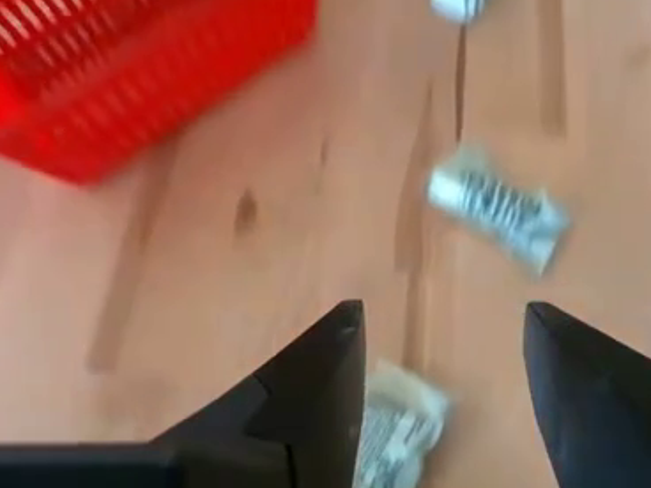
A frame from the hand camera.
Looking at pixel 115,251 and pixel 441,481, what sits nearer the lens is pixel 441,481.
The distance of pixel 294,186 from pixel 441,481 is about 123 millimeters.
Measured point to point, pixel 352,259 and pixel 193,352 are 67 millimeters apart.
Of pixel 193,352 and pixel 543,13, the one nearer the lens is pixel 193,352.
The estimated depth of pixel 266,179 from the camera is 239 millimeters.
The camera is separated from pixel 294,186 by 235 millimeters.
From the lens, pixel 352,259 is about 219 millimeters away.
